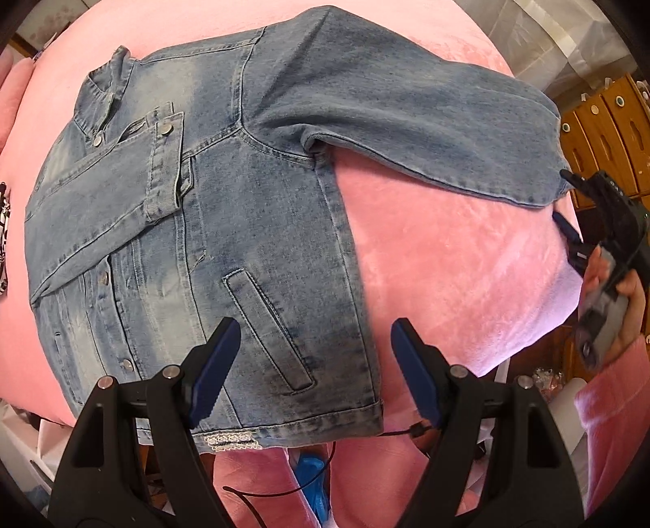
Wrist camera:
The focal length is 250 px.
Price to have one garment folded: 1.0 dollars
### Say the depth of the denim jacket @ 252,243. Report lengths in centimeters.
approx. 23.2cm

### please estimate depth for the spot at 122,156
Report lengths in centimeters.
approx. 24.1cm

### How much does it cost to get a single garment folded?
1.0 dollars

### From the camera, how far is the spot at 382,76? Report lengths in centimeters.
approx. 21.3cm

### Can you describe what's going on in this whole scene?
A faded denim jacket is spread out on a soft pink cover, with one sleeve folded over the front and the other stretched out to the side. Two dark gripper fingers reach in from the bottom, and a hand on the right holds another black and grey device. Wooden drawers with round knobs stand in the background.

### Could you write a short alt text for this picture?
A blue denim jacket lies on a plush pink surface with one sleeve folded across its front.

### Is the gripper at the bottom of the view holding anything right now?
No, its jaws are open and empty.

